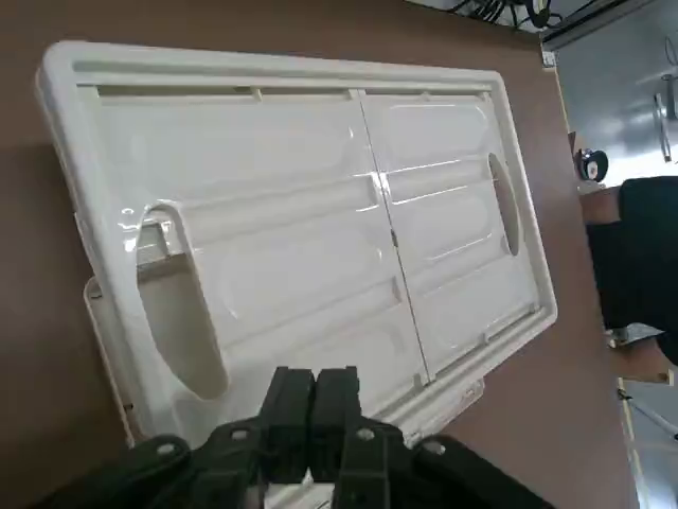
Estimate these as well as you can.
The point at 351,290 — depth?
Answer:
12.0 in
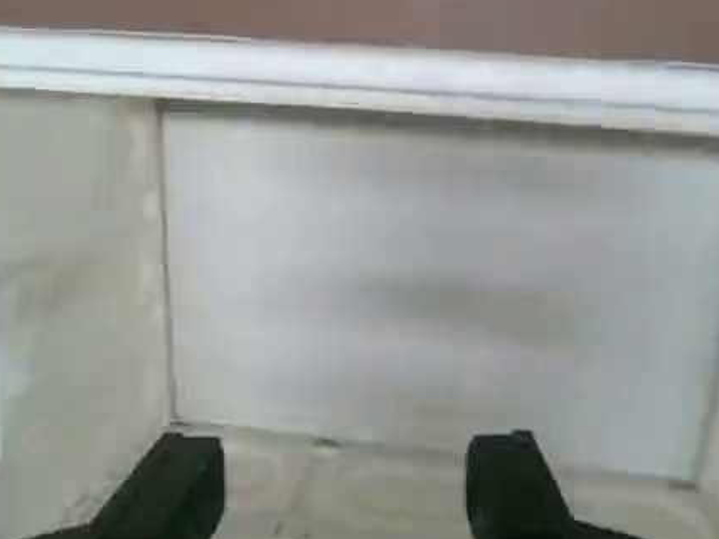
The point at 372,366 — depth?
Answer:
17.3 in
